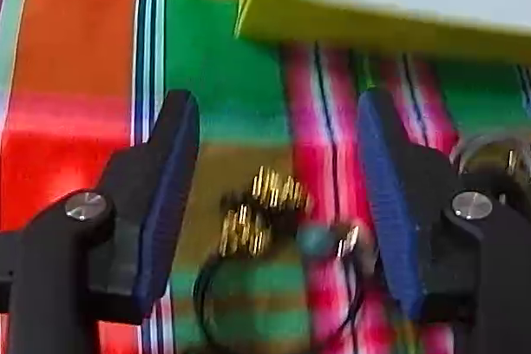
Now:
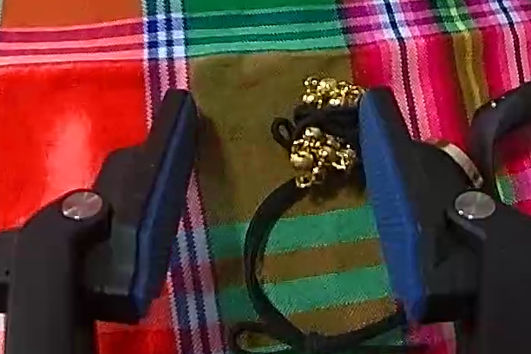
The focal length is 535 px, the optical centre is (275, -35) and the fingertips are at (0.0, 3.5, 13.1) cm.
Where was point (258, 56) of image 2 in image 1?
[218, 145]
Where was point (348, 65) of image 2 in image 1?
[289, 161]
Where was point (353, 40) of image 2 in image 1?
[296, 140]
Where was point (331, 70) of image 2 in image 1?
[275, 163]
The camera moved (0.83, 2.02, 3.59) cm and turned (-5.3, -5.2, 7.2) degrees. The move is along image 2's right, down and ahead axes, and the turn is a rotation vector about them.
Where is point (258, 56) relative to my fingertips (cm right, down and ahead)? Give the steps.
Match in image 1: (218, 145)
Lens distortion: too large to triangulate
Depth by eye ≈ 13.6 cm
Right of the camera = (x − centre x) × depth / focal length = (258 − 275) × 13.6 / 535 = -0.4 cm
Down from the camera = (y − centre y) × depth / focal length = (56 − (-35)) × 13.6 / 535 = 2.3 cm
From the fingertips = (right, down, depth) − fingertips = (-0.4, 2.3, 13.6) − (0.0, 3.5, 13.1) = (-0.4, -1.2, 0.5) cm
If I closed now, would that point be between the fingertips? maybe
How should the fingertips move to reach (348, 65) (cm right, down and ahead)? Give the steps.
Match in image 1: (289, 161)
Lens distortion: too large to triangulate
Depth by eye ≈ 13.7 cm
Right of the camera = (x − centre x) × depth / focal length = (348 − 275) × 13.7 / 535 = 1.9 cm
Down from the camera = (y − centre y) × depth / focal length = (65 − (-35)) × 13.7 / 535 = 2.6 cm
From the fingertips = (right, down, depth) − fingertips = (1.9, 2.6, 13.7) − (0.0, 3.5, 13.1) = (1.9, -0.9, 0.6) cm
If I closed now, would that point be between the fingertips? maybe
